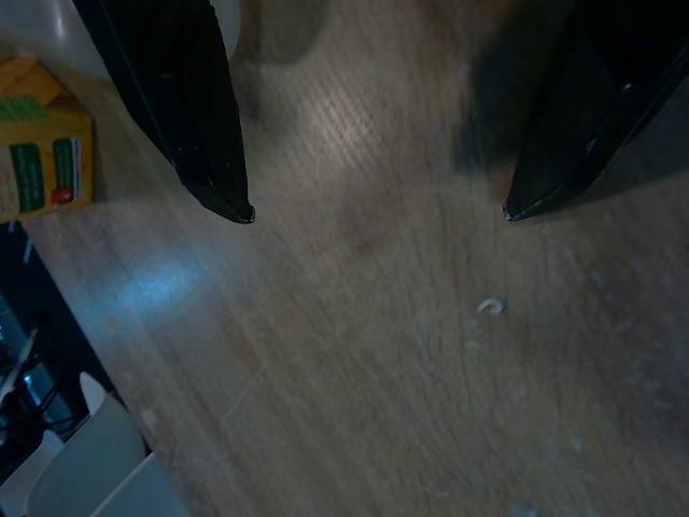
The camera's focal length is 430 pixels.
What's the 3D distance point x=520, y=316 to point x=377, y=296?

Approx. 4.9 centimeters.

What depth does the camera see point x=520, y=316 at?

Approx. 12.0 centimeters.

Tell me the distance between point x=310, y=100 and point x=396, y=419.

Approx. 12.0 centimeters.

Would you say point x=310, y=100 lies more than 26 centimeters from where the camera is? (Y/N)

N.

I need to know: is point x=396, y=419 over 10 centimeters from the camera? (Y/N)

Y.

